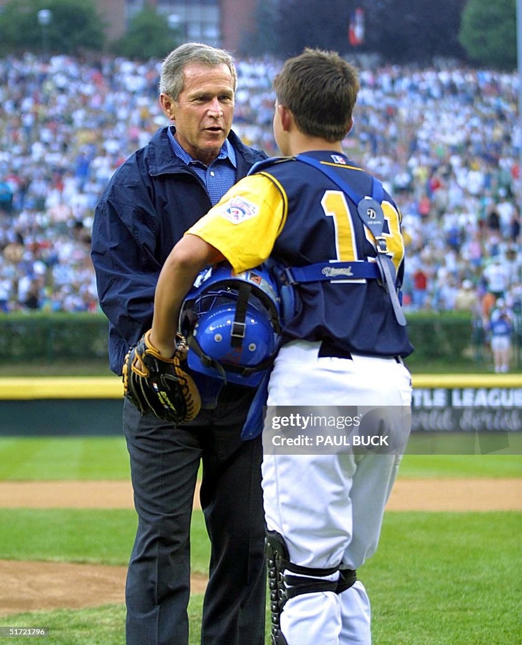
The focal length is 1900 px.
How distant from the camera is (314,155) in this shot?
5348 mm

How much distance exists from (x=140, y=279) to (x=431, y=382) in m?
16.8

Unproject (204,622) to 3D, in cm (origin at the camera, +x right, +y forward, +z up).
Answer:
(-20, 657, -103)

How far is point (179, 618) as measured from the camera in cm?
610

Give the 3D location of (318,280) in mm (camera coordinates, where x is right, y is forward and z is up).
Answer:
(157, 5160, 113)

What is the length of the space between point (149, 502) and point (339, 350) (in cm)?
122

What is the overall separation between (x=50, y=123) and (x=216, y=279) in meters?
47.7

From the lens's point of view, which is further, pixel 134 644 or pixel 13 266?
pixel 13 266

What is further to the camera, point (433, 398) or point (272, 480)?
point (433, 398)

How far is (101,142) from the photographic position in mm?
50937

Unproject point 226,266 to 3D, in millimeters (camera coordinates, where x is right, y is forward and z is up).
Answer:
(-94, 5262, 154)

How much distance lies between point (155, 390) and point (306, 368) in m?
0.74

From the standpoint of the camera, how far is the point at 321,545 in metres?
5.05

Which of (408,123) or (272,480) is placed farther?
(408,123)

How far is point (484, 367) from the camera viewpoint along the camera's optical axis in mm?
34437

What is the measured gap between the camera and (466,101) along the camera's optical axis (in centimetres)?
5912

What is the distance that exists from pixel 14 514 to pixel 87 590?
495cm

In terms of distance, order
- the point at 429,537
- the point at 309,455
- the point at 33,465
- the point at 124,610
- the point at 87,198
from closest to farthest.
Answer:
the point at 309,455 < the point at 124,610 < the point at 429,537 < the point at 33,465 < the point at 87,198

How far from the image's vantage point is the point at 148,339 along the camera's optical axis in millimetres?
5637

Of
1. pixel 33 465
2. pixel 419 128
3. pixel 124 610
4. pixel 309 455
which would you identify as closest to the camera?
pixel 309 455

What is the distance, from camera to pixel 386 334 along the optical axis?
17.4ft

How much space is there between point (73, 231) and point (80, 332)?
8509mm

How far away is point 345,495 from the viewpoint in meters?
5.11
